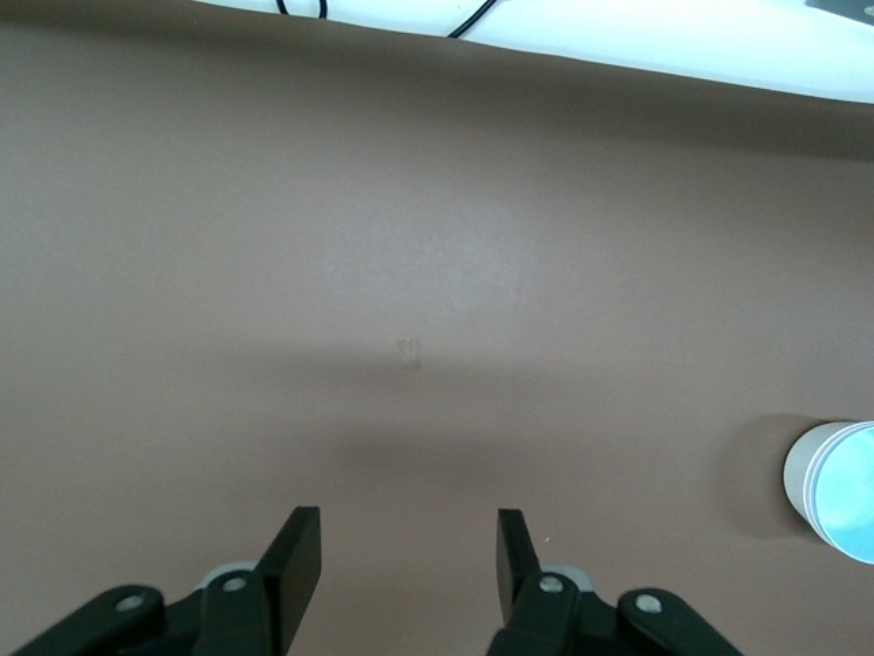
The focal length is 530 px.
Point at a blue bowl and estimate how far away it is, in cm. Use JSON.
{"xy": [850, 495], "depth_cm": 46.5}
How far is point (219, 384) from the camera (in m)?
0.48
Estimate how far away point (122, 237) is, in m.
0.47
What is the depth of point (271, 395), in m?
0.48
